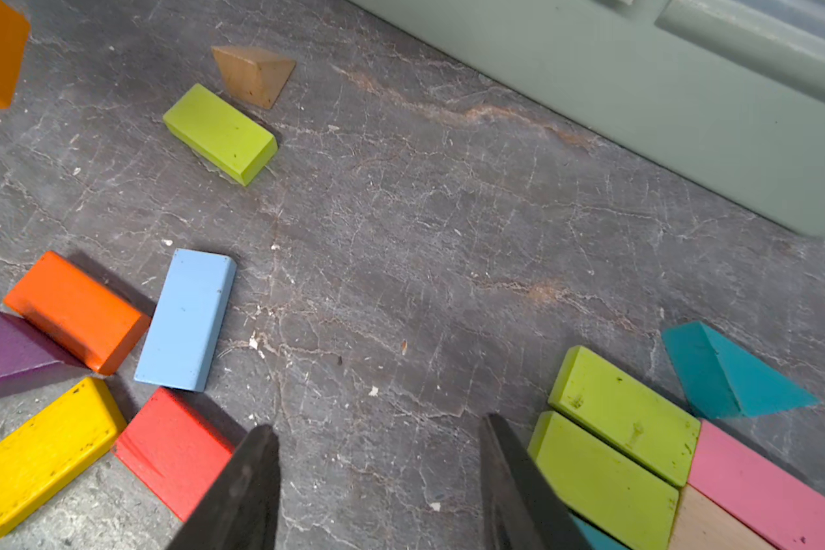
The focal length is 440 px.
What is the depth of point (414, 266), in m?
0.24
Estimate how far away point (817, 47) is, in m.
0.17
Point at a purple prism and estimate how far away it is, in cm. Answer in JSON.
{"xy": [10, 360], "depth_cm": 18.6}
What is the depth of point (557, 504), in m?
0.07
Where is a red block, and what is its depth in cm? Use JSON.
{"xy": [175, 453], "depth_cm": 18.8}
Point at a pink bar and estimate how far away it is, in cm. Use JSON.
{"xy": [774, 504], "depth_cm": 19.1}
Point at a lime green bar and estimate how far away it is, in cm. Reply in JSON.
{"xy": [223, 135], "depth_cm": 24.8}
